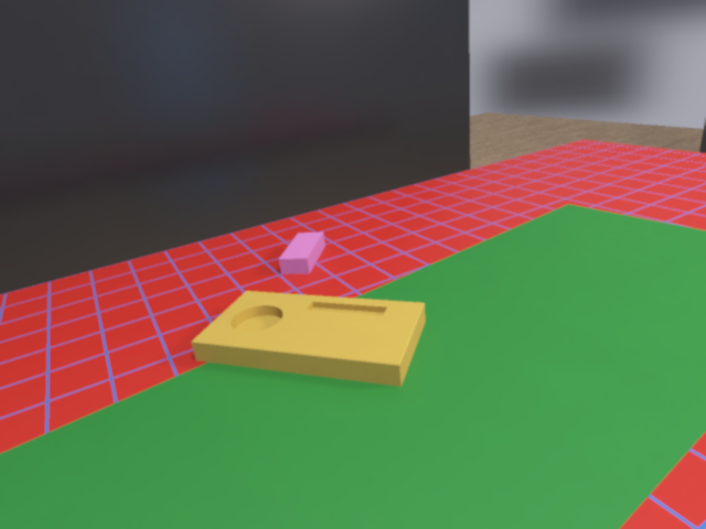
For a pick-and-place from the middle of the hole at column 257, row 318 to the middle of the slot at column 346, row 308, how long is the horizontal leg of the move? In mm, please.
57 mm
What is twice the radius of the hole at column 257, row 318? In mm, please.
33 mm
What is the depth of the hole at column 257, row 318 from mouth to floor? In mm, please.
8 mm
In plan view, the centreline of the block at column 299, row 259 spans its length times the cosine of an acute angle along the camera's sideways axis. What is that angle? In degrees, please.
80°
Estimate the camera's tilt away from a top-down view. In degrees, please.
66°
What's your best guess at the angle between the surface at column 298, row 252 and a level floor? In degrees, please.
1°
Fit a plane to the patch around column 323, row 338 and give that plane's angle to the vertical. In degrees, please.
90°
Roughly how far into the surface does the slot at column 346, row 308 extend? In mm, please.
4 mm
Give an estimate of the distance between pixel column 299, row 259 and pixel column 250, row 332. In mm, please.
112 mm
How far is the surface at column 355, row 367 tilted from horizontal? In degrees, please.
90°
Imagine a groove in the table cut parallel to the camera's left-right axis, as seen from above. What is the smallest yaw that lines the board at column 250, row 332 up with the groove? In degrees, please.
19°
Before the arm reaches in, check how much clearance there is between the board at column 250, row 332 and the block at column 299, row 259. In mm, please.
57 mm
